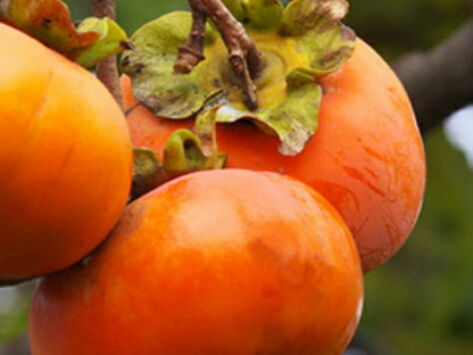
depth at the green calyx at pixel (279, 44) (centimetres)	45.2
